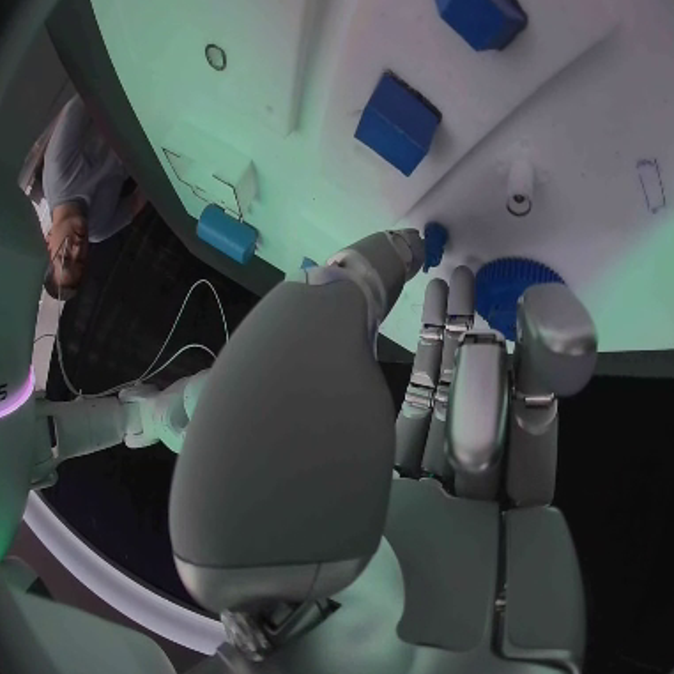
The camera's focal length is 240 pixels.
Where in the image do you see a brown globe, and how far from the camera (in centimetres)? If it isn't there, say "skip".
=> skip
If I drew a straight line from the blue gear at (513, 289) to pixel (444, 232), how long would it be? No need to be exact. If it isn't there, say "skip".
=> ~4 cm.
